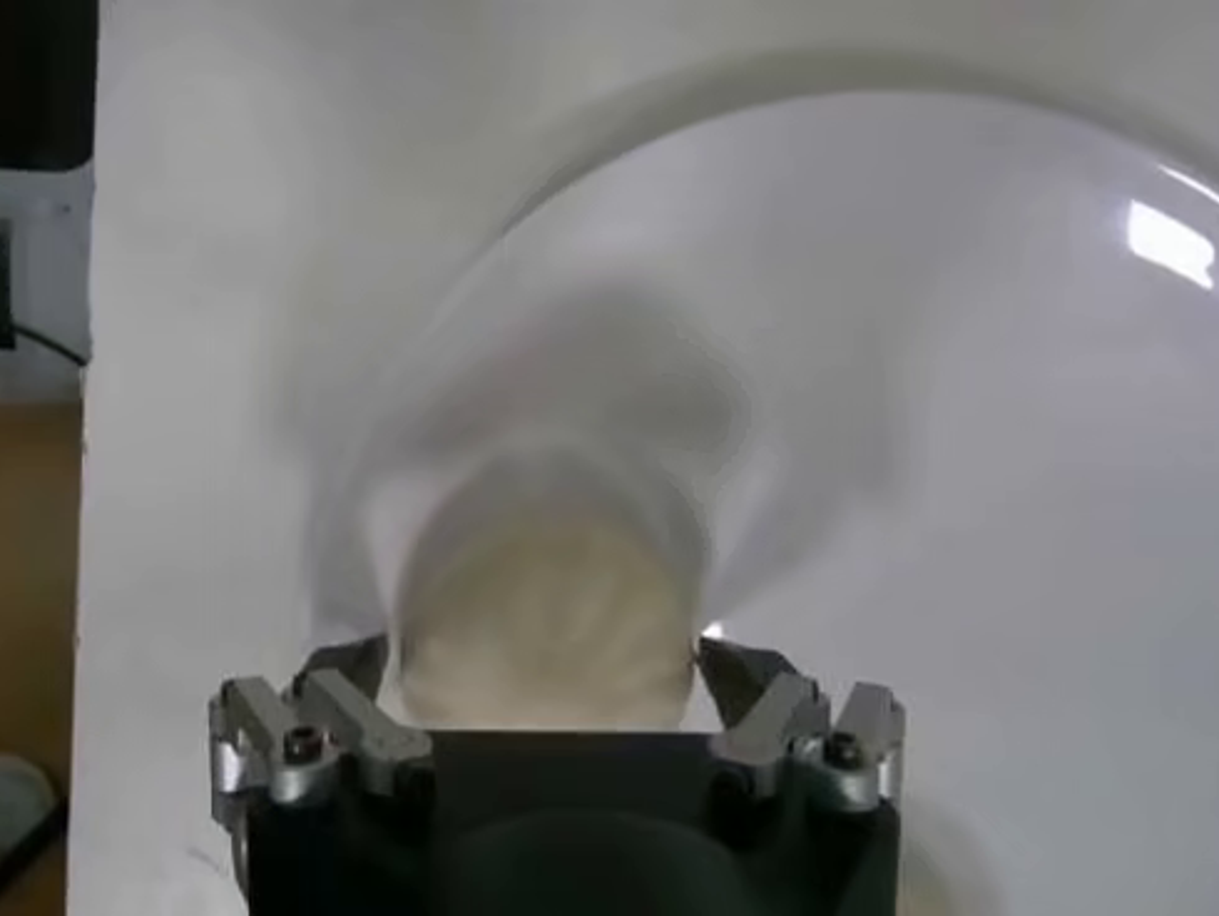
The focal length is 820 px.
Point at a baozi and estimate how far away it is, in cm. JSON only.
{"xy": [548, 601], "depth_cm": 23.1}
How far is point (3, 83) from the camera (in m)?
0.686
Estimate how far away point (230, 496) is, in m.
0.245
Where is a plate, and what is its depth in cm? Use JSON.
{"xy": [996, 499], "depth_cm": 23.4}
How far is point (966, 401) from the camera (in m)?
0.232
